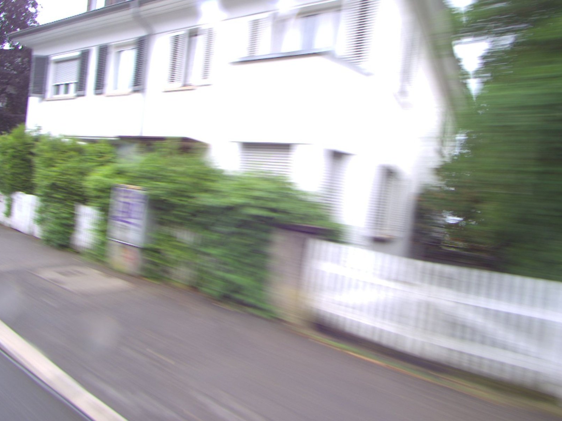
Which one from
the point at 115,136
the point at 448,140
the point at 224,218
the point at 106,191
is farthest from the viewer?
the point at 115,136

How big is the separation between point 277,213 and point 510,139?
2.74 metres

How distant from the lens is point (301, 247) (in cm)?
445

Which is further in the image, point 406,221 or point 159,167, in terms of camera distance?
point 406,221

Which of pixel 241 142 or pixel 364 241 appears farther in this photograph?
pixel 241 142

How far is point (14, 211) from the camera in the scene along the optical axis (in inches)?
399

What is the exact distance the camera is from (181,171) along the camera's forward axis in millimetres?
5881

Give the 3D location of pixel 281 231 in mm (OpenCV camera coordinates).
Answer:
(12, 266, 4644)

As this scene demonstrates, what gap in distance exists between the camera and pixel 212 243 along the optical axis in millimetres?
5410

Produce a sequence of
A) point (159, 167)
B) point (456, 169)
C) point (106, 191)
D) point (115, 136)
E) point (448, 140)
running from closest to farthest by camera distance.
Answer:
point (456, 169)
point (448, 140)
point (159, 167)
point (106, 191)
point (115, 136)

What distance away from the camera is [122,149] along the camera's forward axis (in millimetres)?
10753

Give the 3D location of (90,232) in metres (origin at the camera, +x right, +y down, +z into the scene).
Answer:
(-3.75, 0.42, 7.02)

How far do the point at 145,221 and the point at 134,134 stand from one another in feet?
18.1

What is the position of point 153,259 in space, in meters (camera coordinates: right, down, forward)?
(-2.15, 0.79, 5.95)

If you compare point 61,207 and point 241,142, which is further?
point 61,207

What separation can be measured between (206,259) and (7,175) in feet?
26.4

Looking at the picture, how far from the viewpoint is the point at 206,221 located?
5219mm

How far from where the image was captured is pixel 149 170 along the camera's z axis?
6050 mm

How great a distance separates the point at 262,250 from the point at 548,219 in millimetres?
3292

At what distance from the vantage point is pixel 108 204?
21.6 ft

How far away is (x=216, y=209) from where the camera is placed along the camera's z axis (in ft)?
16.8

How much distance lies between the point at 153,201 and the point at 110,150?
433 cm

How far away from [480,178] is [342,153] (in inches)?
105
